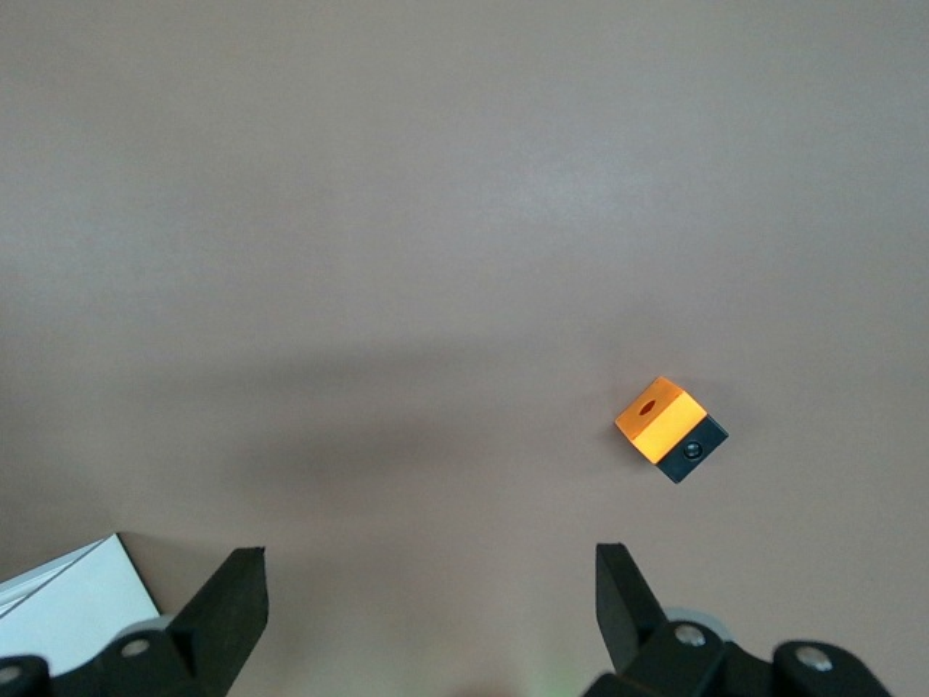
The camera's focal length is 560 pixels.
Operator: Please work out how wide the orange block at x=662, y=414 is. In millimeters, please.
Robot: About 71 millimeters
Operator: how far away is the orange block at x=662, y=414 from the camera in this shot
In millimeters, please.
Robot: About 544 millimeters
